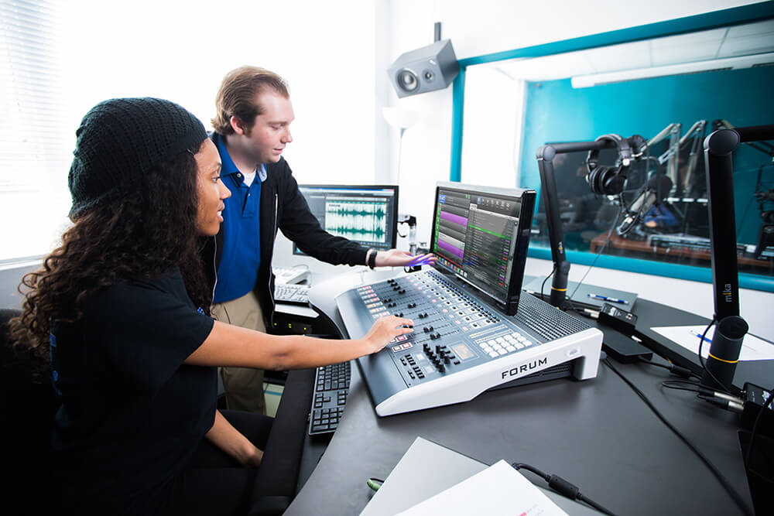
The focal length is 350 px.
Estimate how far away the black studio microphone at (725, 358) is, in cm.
76.7
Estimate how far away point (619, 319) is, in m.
1.121
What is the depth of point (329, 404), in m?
0.883
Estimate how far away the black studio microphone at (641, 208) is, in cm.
172.7
